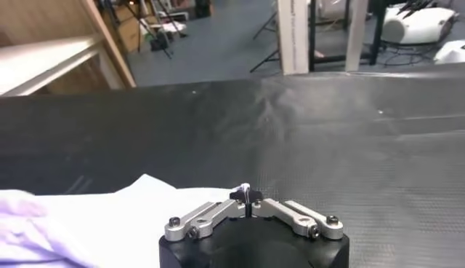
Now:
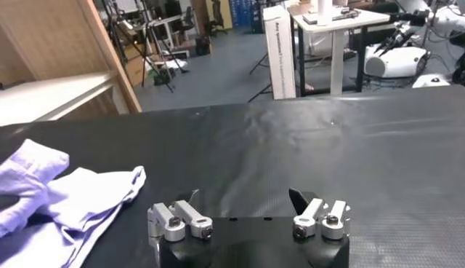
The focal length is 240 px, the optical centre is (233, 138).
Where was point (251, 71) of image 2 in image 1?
[255, 35]
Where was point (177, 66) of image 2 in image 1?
[175, 30]
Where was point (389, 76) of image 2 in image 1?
[408, 42]
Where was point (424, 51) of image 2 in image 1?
[451, 12]
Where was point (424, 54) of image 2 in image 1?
[451, 17]
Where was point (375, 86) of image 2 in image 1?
[392, 53]
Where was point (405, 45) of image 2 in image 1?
[430, 6]
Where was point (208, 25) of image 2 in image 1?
out of view
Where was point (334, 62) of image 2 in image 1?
[354, 25]
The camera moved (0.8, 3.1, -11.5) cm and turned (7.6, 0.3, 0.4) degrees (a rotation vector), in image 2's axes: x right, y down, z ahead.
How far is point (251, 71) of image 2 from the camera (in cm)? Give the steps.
Same point in image 1: (255, 35)
Lens distortion: small
Without the rotation = (255, 35) rotated by (-7.6, -0.3, -0.4) degrees = (252, 71)
Shift in x = 252 - 251 = 1 px, too small to triangulate
Estimated depth ≈ 333.9 cm
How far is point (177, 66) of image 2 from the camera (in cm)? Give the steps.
Same point in image 1: (175, 30)
Lens distortion: small
Without the rotation = (175, 30) rotated by (-7.6, -0.3, -0.4) degrees = (176, 67)
Shift in x = 176 - 177 = -1 px, too small to triangulate
Estimated depth ≈ 407.5 cm
